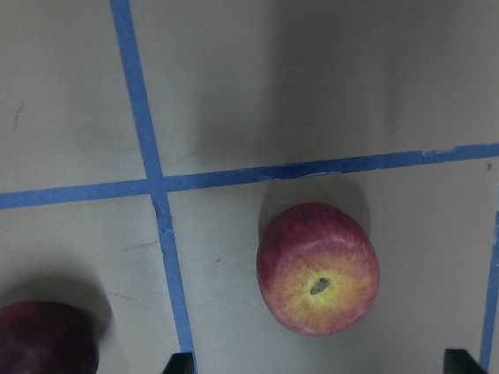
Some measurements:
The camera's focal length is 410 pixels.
Please work out how wide the red apple at 318,273 is. [inches]
Answer:
Approximately 2.7 inches.
